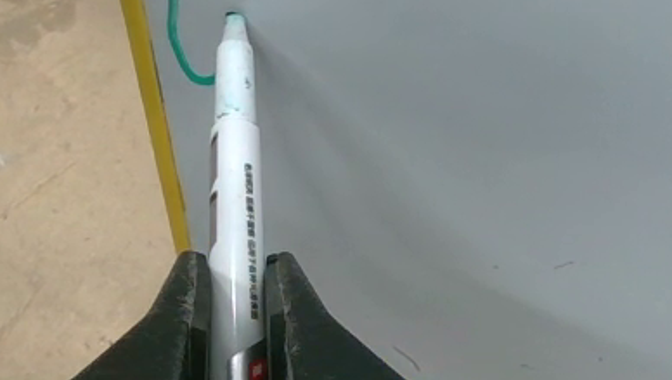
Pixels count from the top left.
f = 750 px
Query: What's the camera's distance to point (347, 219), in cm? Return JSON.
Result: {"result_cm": 20.1}
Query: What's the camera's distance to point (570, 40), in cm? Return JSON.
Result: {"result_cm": 14.3}
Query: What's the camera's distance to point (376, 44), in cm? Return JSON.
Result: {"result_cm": 16.0}
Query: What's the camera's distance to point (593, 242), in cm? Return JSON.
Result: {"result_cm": 17.7}
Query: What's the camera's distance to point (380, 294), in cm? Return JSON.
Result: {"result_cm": 21.9}
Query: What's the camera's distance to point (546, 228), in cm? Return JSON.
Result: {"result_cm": 18.0}
